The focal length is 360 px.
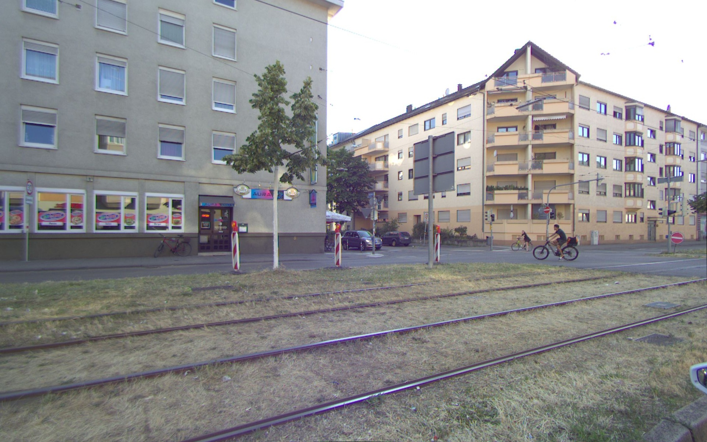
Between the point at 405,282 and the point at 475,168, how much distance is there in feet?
108

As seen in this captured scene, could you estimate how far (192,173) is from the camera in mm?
18485

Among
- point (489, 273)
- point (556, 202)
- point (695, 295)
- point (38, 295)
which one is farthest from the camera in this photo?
point (556, 202)

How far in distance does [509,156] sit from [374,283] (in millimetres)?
33943

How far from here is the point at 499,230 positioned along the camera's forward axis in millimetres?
36043

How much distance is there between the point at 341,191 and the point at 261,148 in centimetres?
3690

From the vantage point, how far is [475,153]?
38618mm

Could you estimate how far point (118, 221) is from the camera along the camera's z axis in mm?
16874

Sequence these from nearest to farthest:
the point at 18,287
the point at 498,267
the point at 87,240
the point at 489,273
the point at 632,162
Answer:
the point at 18,287 → the point at 489,273 → the point at 498,267 → the point at 87,240 → the point at 632,162

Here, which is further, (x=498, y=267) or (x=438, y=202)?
(x=438, y=202)

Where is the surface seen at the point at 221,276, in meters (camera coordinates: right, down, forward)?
(-3.39, 1.27, 9.13)

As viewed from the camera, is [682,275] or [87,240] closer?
[682,275]

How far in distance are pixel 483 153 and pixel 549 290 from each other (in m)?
31.1

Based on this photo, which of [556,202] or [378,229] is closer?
[556,202]

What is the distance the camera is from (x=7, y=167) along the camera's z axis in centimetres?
1492

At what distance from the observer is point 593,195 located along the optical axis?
38120 millimetres

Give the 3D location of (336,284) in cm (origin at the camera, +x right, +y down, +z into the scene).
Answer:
(-47, 137, 857)

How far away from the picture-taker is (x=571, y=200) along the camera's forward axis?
3619 cm

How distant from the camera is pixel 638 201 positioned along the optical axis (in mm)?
43023

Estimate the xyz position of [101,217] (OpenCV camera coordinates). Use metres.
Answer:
(-11.66, -0.27, 16.62)

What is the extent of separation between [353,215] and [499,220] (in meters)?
28.1

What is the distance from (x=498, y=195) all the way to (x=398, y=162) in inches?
675

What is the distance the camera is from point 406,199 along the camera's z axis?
48.3 m
